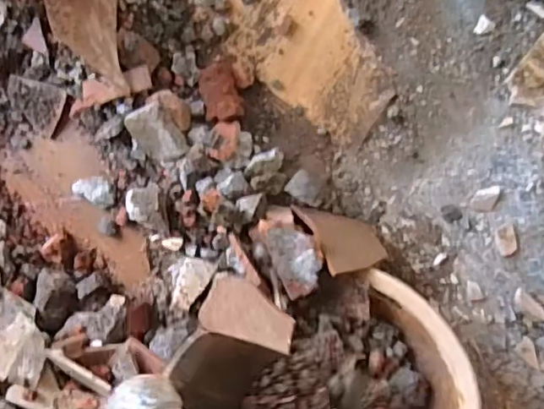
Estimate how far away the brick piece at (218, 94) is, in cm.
86.9
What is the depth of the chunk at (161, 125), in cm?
85.1
